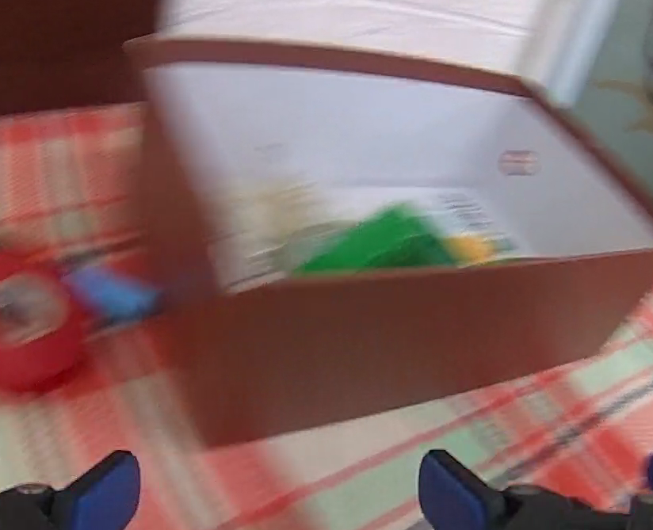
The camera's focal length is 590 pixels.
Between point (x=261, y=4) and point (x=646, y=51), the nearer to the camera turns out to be point (x=261, y=4).
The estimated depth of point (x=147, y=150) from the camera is 274 mm.
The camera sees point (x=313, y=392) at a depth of 230 mm.
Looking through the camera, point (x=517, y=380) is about 323 mm away.
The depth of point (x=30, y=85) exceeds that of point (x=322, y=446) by 143 mm.
